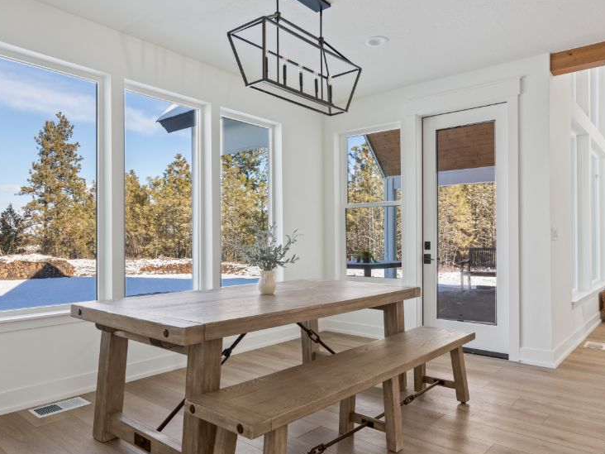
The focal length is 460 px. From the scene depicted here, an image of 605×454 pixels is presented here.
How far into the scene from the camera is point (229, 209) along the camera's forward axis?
14.4 feet

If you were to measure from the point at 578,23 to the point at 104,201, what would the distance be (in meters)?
3.67

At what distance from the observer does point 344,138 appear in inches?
213

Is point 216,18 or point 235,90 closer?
point 216,18

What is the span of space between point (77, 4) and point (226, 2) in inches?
39.2

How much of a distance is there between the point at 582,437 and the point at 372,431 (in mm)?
1104

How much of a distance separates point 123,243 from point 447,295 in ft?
10.0

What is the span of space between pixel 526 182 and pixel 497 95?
812 mm

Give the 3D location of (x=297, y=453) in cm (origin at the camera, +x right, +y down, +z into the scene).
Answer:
(-2, 114, 226)

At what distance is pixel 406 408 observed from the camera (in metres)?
2.86

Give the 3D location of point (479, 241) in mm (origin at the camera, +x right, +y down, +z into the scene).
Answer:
(1661, 136, 4342)

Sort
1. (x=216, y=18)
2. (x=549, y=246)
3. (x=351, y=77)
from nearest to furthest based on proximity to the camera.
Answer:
1. (x=216, y=18)
2. (x=549, y=246)
3. (x=351, y=77)

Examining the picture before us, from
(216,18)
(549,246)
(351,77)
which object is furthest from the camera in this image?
(351,77)

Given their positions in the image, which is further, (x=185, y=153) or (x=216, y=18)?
(x=185, y=153)

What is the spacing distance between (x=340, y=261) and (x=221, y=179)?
71.1 inches

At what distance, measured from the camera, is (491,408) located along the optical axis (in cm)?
286

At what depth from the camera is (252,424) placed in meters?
1.54

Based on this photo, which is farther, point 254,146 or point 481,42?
point 254,146

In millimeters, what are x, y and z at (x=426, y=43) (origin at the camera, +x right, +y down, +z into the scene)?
(975, -1450, 3713)

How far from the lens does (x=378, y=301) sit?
9.30 feet

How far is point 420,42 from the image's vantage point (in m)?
3.70

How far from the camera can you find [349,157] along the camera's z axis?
537 cm

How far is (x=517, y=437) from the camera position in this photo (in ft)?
8.01
